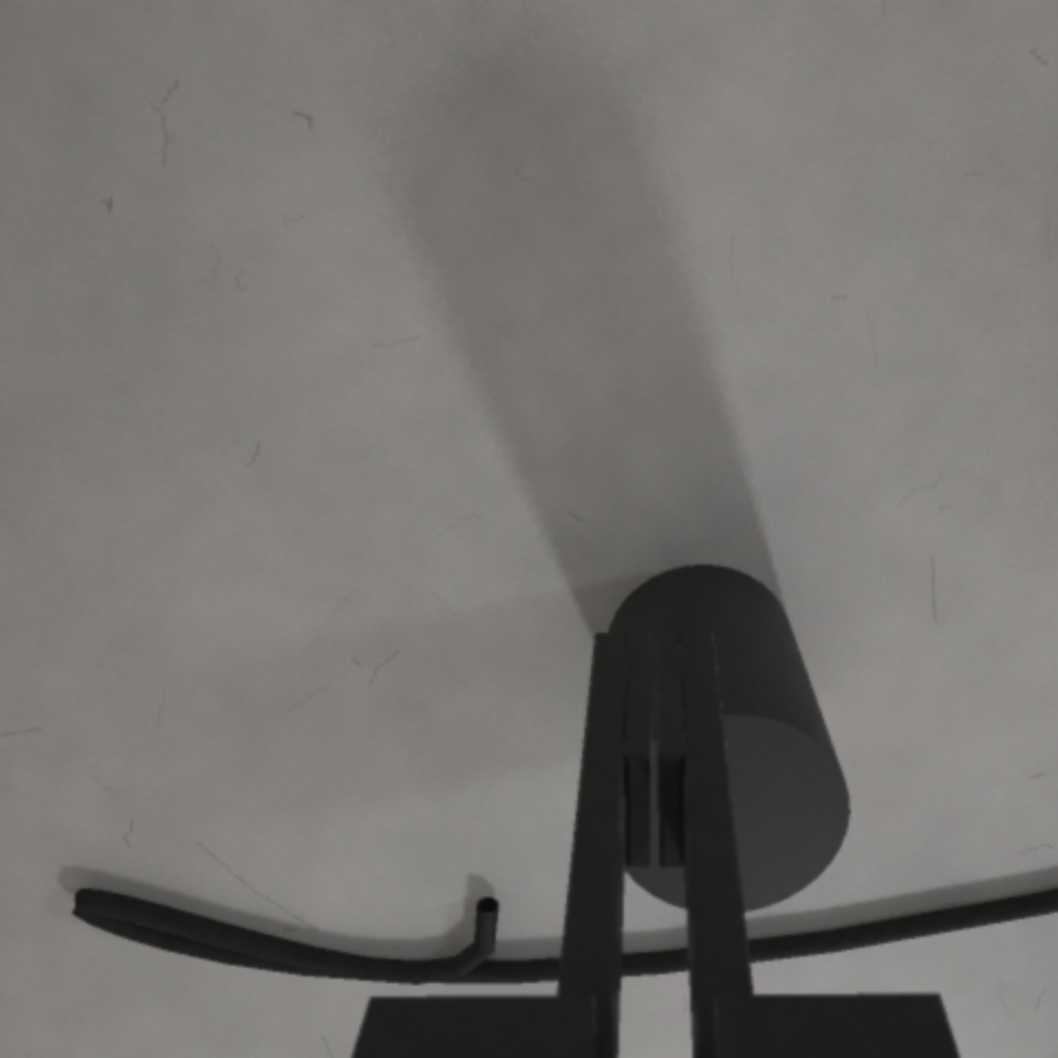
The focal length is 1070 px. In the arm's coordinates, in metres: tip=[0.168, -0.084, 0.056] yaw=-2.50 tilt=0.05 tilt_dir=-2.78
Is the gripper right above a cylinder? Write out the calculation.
Cylinder: at (761, 732)
Where the gripper would land: (626, 385)
Error right in the image ≈ 0.022 m
Error up in the image ≈ -0.047 m
Image right, in the arm's axes = (cos(yaw), sin(yaw)) = (cos(-2.50), sin(-2.50)) = (-0.801, -0.598)
Image up, in the arm's axes = (-sin(yaw), cos(yaw)) = (0.598, -0.801)
Move = error right × image right + error up × image up = 0.022 × (-0.801, -0.598) + (-0.047) × (0.598, -0.801) = (-0.046, 0.024) m
Target = tip + move = (0.168, -0.084) + (-0.046, 0.024) = (0.122, -0.060) m
Length of the move = √((-0.046)² + 0.024²) = 0.052 m
Lined up (within 0.02 m)? 0.052 ≥ 0.02, so no
